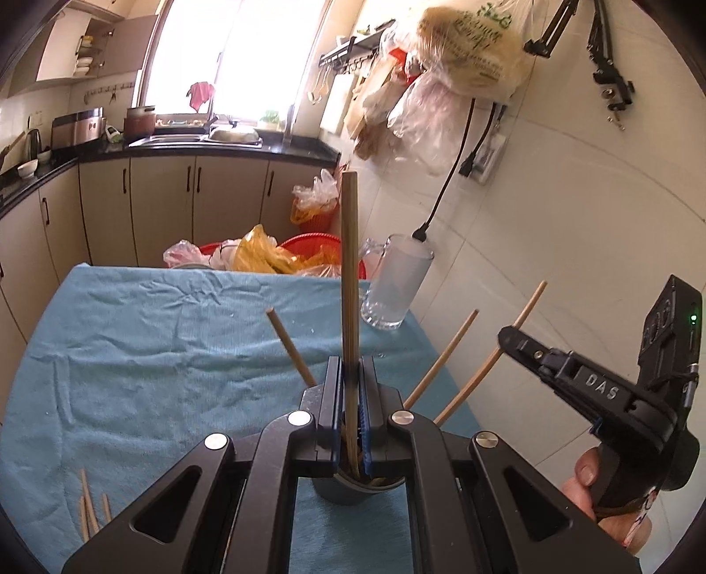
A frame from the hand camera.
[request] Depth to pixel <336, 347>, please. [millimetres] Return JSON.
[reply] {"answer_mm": 400}
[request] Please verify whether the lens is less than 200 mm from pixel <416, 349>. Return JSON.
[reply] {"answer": false}
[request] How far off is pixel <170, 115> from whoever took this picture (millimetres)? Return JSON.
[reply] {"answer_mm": 1211}
